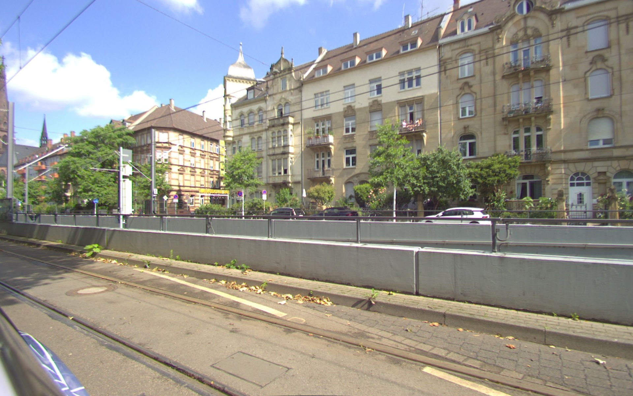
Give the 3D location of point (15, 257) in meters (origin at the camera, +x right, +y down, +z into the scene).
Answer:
(-9.91, 1.98, 10.99)

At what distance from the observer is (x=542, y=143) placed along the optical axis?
2641 centimetres

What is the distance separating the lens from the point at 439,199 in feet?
96.4

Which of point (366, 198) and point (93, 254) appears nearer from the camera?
point (93, 254)

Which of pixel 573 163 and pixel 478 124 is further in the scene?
pixel 478 124

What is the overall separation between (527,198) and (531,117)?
20.4ft

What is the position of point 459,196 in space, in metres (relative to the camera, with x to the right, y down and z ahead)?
(11.46, 0.00, 25.60)

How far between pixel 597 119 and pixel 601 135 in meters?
1.20

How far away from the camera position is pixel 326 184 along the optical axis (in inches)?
1488

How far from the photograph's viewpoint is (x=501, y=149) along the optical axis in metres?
27.5

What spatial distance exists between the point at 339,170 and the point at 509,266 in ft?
87.3

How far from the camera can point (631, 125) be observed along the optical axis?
907 inches

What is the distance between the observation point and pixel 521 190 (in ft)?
88.6

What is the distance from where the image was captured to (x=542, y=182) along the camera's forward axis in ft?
85.4

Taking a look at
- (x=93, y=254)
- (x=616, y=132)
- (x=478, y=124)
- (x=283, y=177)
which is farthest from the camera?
(x=283, y=177)

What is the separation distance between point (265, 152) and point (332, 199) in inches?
588

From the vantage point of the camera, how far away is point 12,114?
17.8m

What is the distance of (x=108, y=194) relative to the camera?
52941 millimetres

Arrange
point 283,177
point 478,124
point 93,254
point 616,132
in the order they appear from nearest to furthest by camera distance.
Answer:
point 93,254, point 616,132, point 478,124, point 283,177

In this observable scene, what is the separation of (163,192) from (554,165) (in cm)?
4094

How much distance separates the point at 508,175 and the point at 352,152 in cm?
1821

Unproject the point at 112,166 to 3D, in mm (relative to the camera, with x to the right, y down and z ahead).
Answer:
(-36463, -5466, 60304)

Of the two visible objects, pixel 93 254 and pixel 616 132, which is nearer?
pixel 93 254
